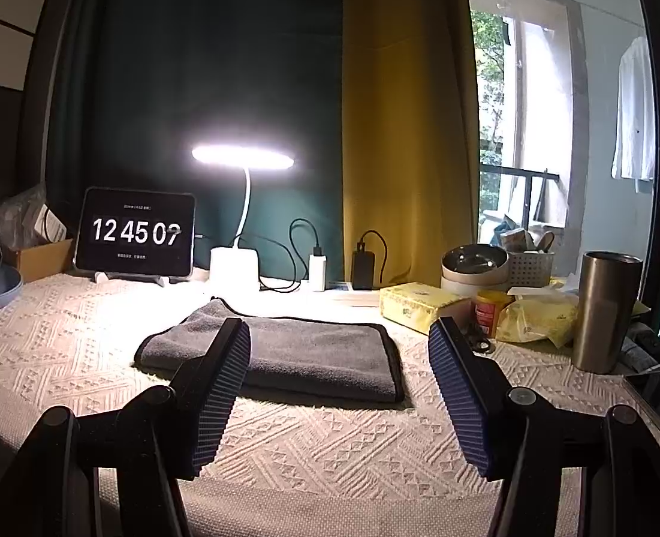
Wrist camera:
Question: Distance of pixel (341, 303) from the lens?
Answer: about 66.5 centimeters

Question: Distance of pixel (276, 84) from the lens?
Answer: about 64.4 centimeters

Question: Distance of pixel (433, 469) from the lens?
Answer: about 26.1 centimeters

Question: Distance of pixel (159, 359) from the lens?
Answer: about 37.7 centimeters

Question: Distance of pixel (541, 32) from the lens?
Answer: about 190.8 centimeters

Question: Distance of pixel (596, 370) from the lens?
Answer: about 37.5 centimeters

